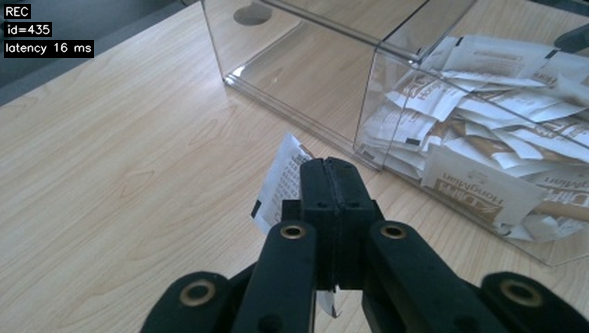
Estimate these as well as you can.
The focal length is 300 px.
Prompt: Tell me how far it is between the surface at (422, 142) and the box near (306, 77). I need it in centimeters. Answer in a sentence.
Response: The distance from the surface at (422, 142) to the box near (306, 77) is 10 cm.

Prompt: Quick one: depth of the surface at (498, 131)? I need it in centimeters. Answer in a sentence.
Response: From the viewpoint of this photo, the surface at (498, 131) is 20 cm away.

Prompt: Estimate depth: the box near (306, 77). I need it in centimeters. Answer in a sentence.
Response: From where the picture was taken, the box near (306, 77) is about 23 cm away.

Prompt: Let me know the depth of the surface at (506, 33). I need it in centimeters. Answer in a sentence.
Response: Measured from the camera, the surface at (506, 33) is 36 cm away.

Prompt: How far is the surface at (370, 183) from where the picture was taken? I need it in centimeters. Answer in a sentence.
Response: From the viewpoint of this photo, the surface at (370, 183) is 24 cm away.

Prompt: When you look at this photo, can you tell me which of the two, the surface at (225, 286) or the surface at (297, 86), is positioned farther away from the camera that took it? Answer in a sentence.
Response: Between the surface at (225, 286) and the surface at (297, 86), the object deeper in the scene is the surface at (297, 86).

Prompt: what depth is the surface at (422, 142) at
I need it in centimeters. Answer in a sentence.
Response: The surface at (422, 142) is at a depth of 21 cm.

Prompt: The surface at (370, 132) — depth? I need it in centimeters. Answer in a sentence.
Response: Relative to the camera, the surface at (370, 132) sits at a depth of 23 cm.

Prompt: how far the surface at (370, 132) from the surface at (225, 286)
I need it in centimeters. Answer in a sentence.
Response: The surface at (370, 132) and the surface at (225, 286) sit about 19 cm from each other.

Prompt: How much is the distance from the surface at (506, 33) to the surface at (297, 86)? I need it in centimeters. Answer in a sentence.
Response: The surface at (506, 33) and the surface at (297, 86) are 30 cm apart.

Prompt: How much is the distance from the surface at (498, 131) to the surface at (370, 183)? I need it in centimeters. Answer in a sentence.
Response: The Euclidean distance from the surface at (498, 131) to the surface at (370, 183) measures 9 cm.

